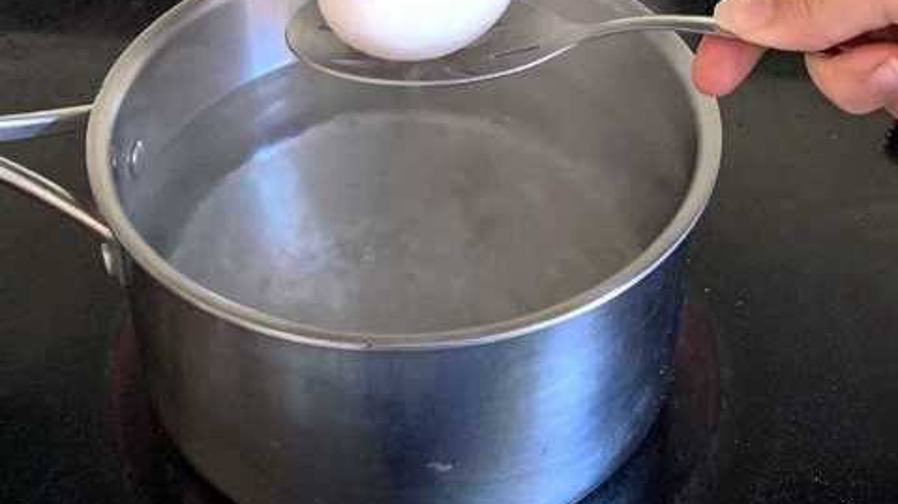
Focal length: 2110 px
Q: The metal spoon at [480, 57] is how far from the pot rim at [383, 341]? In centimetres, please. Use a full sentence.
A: The 3D distance between the pot rim at [383, 341] and the metal spoon at [480, 57] comes to 15.0cm.
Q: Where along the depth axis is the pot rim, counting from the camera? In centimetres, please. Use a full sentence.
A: In this image, the depth of the pot rim is roughly 53.0cm.
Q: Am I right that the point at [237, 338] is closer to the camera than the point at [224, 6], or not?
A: yes
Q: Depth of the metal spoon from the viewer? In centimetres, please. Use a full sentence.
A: In camera coordinates, the metal spoon has a depth of 65.6cm.
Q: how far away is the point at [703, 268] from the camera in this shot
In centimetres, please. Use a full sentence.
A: The distance from the camera to the point at [703, 268] is 67.7cm.
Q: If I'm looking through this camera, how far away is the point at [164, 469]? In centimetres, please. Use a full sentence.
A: The z-distance from the camera to the point at [164, 469] is 61.9cm.
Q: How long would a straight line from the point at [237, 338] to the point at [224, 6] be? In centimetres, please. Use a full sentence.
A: Taking depth into account, the point at [237, 338] and the point at [224, 6] are 16.4cm apart.
